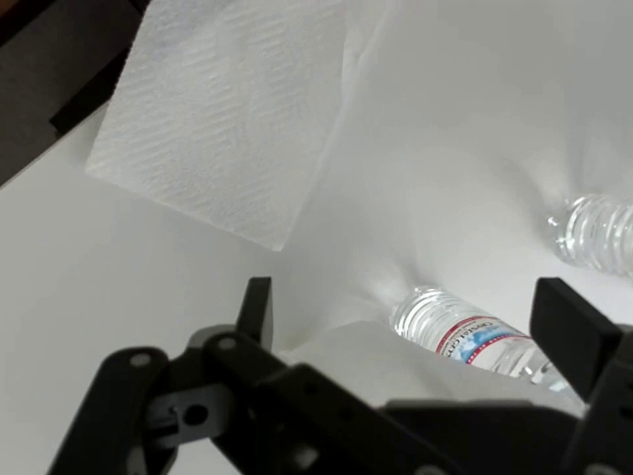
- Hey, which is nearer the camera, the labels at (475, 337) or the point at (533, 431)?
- The closer one is the point at (533, 431).
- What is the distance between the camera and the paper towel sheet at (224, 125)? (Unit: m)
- Its depth is about 0.358 m.
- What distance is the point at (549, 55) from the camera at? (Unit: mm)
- Close to 400 mm.
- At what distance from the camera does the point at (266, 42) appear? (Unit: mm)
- 355 mm or so.
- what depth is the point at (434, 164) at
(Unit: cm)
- 39.6 cm, roughly.
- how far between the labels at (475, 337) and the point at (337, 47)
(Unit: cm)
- 23.1 cm or so.
